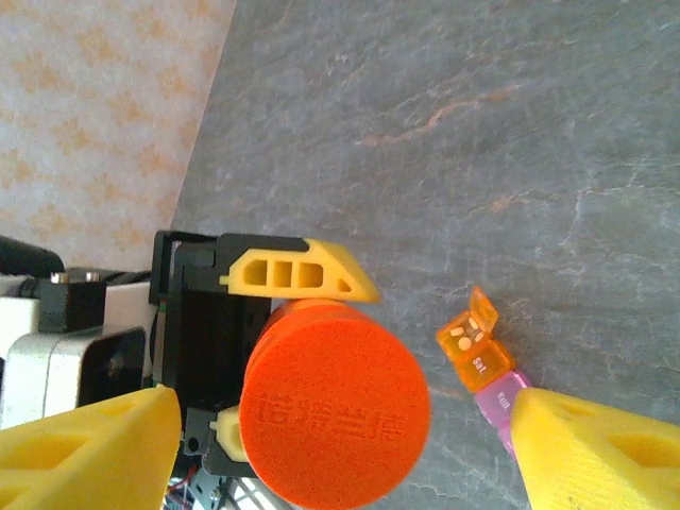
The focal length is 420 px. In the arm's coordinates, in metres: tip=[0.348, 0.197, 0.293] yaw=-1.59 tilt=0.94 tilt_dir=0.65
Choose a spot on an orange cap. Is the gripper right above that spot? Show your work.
Orange cap: at (334, 414)
Going straight down, the gripper lands at: (390, 400)
Offset right in the picture ~ -0.011 m
Offset up in the picture ~ -0.003 m
Picture right, in the arm's axes = (cos(yaw), sin(yaw)) = (cos(-1.59), sin(-1.59)) = (-0.019, -1.000)
Picture up, in the arm's axes = (-sin(yaw), cos(yaw)) = (1.000, -0.019)
Move = offset right * picture right + offset up * picture up = -0.011 * (-0.019, -1.000) + (-0.003) * (1.000, -0.019) = (-0.003, 0.011) m
Goal = tip + move = (0.348, 0.197) + (-0.003, 0.011) = (0.345, 0.208) m
Length of the move = sqrt((-0.003)**2 + 0.011**2) = 0.011 m
Lined up (within 0.02 m)? 0.011 < 0.02, so yes
